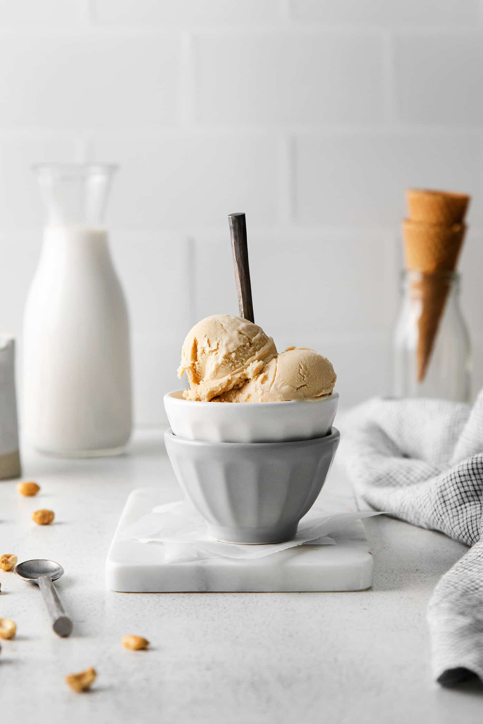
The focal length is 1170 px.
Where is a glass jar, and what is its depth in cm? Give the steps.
Location: (432, 339)
Opposite edges: (429, 274), (434, 396)
Size in the image = sqrt((434 - 429)^2 + (396 - 274)^2) = 122 px
Actual size ≈ 11.7 cm
Depth = focal length * actual size / size in the image = 1170 * 11.7 / 122 = 112.2 cm
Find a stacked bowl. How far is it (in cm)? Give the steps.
Location: (251, 462)
Opposite edges: (169, 455), (329, 468)
Size in the image = sqrt((329 - 169)^2 + (468 - 455)^2) = 161 px
Actual size ≈ 9.8 cm
Depth = focal length * actual size / size in the image = 1170 * 9.8 / 161 = 71.2 cm
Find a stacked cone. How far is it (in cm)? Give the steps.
Location: (432, 258)
Opposite edges: (421, 381), (437, 192)
Size in the image = sqrt((437 - 421)^2 + (381 - 192)^2) = 190 px
Actual size ≈ 18.1 cm
Depth = focal length * actual size / size in the image = 1170 * 18.1 / 190 = 111.5 cm
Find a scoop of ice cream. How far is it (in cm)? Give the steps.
Location: (287, 379)
Opposite edges: (214, 400), (332, 367)
Size in the image = sqrt((332 - 214)^2 + (400 - 367)^2) = 123 px
Actual size ≈ 7.5 cm
Depth = focal length * actual size / size in the image = 1170 * 7.5 / 123 = 71.3 cm
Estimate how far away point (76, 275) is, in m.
1.027
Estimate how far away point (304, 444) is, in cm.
71.1
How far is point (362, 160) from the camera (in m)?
1.195
